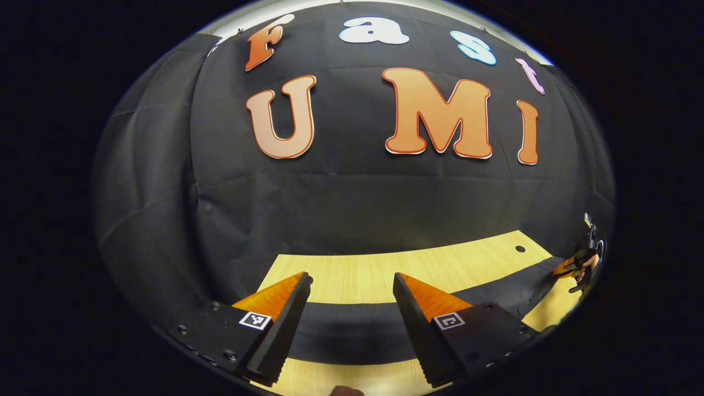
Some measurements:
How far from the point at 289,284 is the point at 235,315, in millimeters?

64

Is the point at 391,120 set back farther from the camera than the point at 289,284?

Yes.

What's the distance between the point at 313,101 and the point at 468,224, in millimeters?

683

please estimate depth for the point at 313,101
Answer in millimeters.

430

